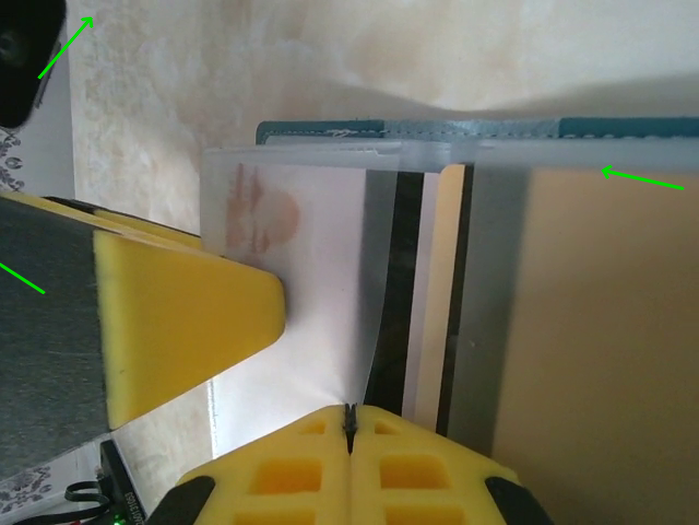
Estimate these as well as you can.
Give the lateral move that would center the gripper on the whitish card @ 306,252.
Left: 0.4 in
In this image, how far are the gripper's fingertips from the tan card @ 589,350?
2.0 in
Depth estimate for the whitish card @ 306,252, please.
4.0 in
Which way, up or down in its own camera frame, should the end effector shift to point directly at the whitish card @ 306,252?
Up
